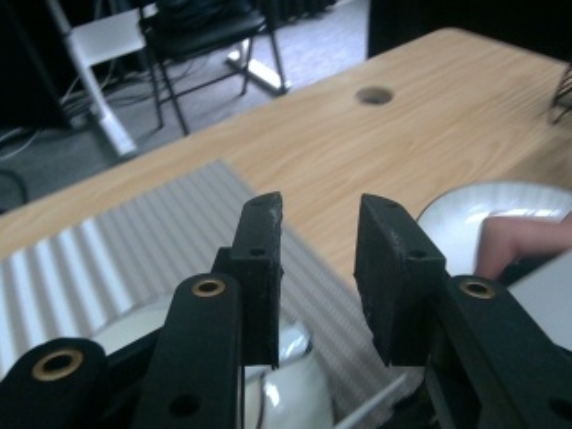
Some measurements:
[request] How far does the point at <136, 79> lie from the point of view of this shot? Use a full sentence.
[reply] By my estimate, the point at <136, 79> is 6.6 ft from the camera.
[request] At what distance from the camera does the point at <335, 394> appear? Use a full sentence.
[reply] The z-distance from the camera to the point at <335, 394> is 0.8 ft.
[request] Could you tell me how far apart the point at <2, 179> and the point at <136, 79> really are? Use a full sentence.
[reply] The point at <2, 179> and the point at <136, 79> sit about 2.7 ft from each other.
